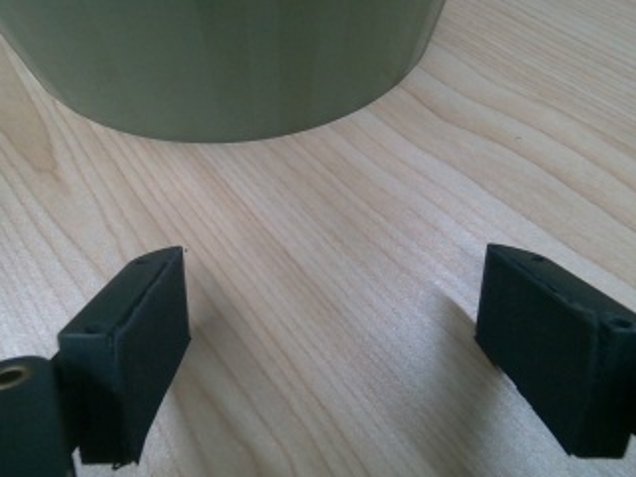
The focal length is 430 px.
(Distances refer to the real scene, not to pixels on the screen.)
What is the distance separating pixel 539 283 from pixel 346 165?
0.227 ft

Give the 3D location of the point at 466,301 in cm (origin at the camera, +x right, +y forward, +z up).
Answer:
(3.7, 11.0, -1.6)

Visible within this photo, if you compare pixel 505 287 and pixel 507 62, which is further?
pixel 507 62

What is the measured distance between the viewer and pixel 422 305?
10.9 cm

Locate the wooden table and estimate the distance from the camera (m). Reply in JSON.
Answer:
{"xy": [352, 229], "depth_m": 0.119}

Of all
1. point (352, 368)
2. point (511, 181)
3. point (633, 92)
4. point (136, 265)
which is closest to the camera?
point (136, 265)

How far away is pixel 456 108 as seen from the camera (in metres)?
0.14

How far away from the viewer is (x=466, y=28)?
16.8 centimetres

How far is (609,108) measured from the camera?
14.8 cm

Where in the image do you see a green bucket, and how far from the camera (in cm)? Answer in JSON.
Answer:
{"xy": [213, 60], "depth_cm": 10.5}

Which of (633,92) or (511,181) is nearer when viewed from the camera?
(511,181)

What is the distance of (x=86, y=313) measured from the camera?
0.06m

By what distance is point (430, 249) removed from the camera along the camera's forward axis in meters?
0.12

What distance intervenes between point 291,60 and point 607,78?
118 millimetres

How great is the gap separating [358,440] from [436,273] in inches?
1.80

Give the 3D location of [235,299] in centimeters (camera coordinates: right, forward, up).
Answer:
(-2.1, 10.7, -1.5)

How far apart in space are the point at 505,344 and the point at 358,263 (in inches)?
1.64

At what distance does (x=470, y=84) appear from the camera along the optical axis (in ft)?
0.50

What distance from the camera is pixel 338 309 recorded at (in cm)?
10.7
